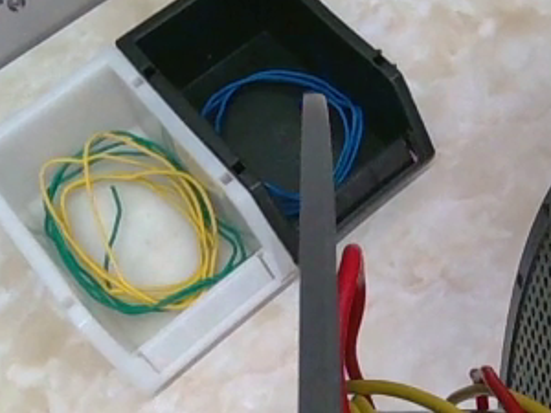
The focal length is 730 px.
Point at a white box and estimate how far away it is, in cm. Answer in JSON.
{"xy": [105, 96], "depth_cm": 47.0}
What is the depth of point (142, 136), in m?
0.50
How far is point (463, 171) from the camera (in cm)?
50.8
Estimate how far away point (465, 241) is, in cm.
49.0
